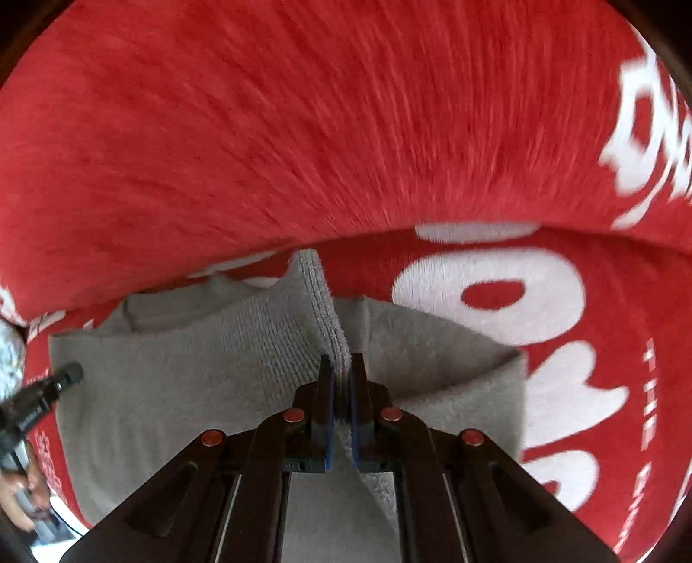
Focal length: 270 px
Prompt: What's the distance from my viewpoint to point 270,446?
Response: about 2.6 in

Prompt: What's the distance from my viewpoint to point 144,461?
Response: about 5.7 in

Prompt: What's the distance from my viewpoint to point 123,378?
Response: about 7.0 in

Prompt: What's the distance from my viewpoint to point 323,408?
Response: about 3.5 in

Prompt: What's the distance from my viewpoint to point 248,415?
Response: about 5.5 in

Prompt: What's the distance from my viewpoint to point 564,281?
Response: about 5.3 in

